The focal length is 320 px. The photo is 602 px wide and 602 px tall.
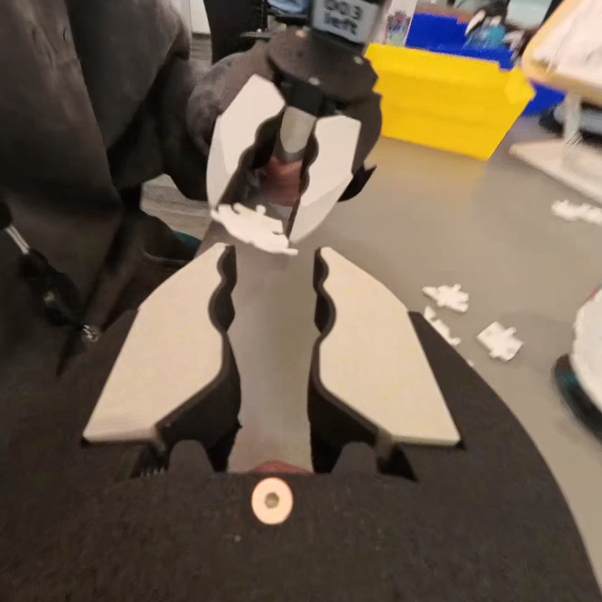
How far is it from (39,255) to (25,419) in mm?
93

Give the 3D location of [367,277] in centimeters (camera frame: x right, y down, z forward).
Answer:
(2.1, -0.9, 10.9)

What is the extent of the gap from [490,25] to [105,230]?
1381 millimetres

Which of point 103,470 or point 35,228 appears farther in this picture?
point 35,228

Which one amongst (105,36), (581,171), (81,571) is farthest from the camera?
(581,171)

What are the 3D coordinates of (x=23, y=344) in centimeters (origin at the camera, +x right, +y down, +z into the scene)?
(-15.9, 2.4, 17.4)

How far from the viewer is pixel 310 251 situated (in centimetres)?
33.6

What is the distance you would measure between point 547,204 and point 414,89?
0.261 m

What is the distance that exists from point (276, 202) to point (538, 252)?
0.319 m

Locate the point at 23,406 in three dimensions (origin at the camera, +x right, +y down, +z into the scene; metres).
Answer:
(-0.153, 0.057, 0.170)

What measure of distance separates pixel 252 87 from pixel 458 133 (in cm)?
48.0

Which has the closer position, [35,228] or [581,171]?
[35,228]

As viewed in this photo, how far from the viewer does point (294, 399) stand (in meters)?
0.228

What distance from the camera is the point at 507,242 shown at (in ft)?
1.301

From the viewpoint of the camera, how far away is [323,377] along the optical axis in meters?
0.075

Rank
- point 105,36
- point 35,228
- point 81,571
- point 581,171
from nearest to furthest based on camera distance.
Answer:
point 81,571, point 35,228, point 105,36, point 581,171

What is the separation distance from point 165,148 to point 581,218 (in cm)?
54.2

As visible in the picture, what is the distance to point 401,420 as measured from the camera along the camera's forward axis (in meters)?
0.069

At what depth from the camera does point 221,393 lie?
0.071 m

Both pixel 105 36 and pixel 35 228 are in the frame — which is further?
pixel 105 36

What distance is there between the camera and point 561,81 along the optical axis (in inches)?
18.84

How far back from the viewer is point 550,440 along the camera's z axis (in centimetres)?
24.1

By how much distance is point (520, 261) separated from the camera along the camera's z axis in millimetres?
374
